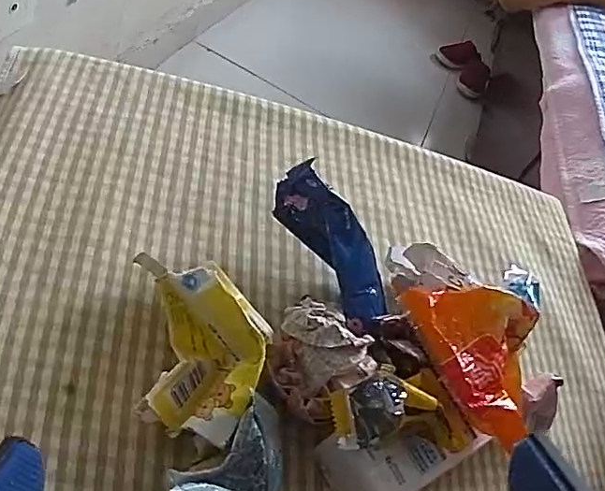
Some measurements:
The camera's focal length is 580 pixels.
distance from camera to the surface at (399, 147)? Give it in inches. ~20.6 inches
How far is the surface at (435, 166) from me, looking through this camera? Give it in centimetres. ~53.2 centimetres
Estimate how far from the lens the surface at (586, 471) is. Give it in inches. ~15.2 inches
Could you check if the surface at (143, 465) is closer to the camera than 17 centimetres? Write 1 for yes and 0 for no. 0
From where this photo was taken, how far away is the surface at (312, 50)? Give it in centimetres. ~144.0 centimetres
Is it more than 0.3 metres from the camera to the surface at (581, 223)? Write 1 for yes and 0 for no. 1
